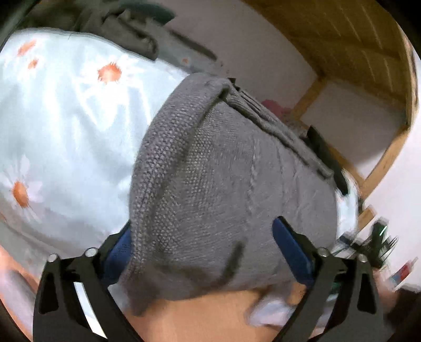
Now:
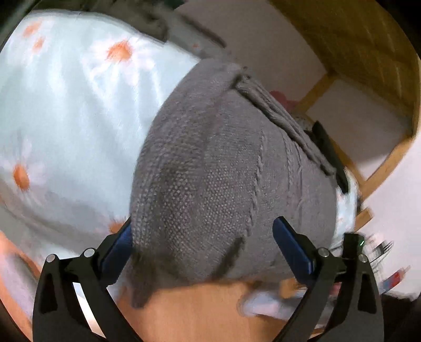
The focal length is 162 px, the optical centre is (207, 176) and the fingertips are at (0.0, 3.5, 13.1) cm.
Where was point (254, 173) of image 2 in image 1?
[249, 181]
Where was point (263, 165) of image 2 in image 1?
[257, 174]
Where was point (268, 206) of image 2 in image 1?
[265, 213]
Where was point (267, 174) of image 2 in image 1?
[262, 181]
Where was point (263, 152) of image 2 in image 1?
[256, 160]
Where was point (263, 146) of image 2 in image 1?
[256, 155]
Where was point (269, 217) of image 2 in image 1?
[268, 225]
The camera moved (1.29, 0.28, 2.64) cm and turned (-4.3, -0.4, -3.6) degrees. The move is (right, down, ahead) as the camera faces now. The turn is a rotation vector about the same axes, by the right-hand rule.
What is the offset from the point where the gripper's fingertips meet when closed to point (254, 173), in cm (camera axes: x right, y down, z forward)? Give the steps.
Same point in image 1: (249, 181)
Lens distortion: small
Without the rotation = (249, 181) rotated by (4.3, 0.4, 3.6) degrees = (250, 172)
Disparity in x = 250 - 254 = -4 px, too small to triangulate
Depth ≈ 13.7 cm
Right of the camera = (x - centre x) · depth / focal length = (254 - 207) · 13.7 / 162 = 4.0 cm
Down from the camera = (y - centre y) · depth / focal length = (173 - 176) · 13.7 / 162 = -0.3 cm
From the fingertips = (right, down, depth) - fingertips = (4.0, -0.3, 13.7) - (0.0, 3.5, 13.1) = (4.0, -3.8, 0.6) cm
Between the fingers? no
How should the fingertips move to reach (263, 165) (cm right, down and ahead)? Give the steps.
Same point in image 1: (257, 174)
Lens distortion: small
Without the rotation = (257, 174) rotated by (4.3, 0.4, 3.6) degrees = (259, 165)
Disparity in x = 259 - 263 = -4 px, too small to triangulate
Depth ≈ 14.6 cm
Right of the camera ≈ 5.2 cm
Down from the camera ≈ -1.0 cm
From the fingertips = (right, down, depth) - fingertips = (5.2, -1.0, 14.6) - (0.0, 3.5, 13.1) = (5.2, -4.5, 1.5) cm
Between the fingers? no
